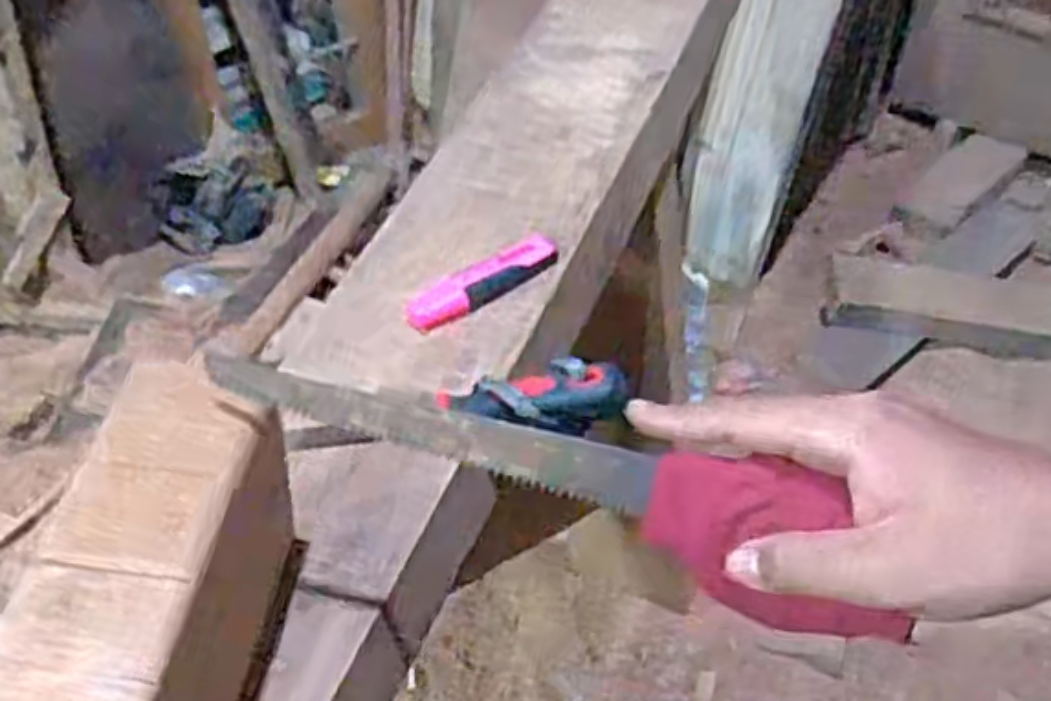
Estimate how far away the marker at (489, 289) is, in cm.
67.1
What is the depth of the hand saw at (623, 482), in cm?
40.5
